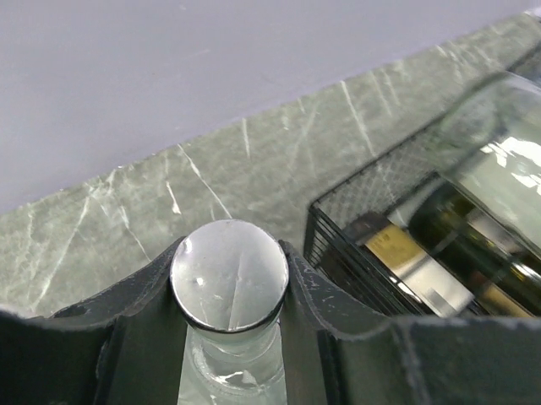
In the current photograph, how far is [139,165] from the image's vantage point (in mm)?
449

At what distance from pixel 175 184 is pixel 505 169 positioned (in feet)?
1.074

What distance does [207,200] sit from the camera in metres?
0.420

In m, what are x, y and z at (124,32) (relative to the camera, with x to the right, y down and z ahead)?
(-0.137, -0.160, 0.335)

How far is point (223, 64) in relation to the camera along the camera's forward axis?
0.412 m

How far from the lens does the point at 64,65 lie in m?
0.332

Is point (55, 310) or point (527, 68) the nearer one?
point (527, 68)

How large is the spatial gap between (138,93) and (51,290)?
22.9cm

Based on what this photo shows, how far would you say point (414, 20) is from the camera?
1.620ft

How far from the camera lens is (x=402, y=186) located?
1.368ft

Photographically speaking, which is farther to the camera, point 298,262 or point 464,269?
point 464,269

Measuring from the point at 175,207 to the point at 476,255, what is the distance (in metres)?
0.304

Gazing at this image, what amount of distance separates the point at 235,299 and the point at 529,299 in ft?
0.962

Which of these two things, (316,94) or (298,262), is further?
(316,94)

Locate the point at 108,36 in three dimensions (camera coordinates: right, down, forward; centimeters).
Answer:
(-15.1, -15.5, 33.2)

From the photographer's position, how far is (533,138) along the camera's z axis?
0.266 m

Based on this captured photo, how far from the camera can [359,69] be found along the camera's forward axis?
0.516 m
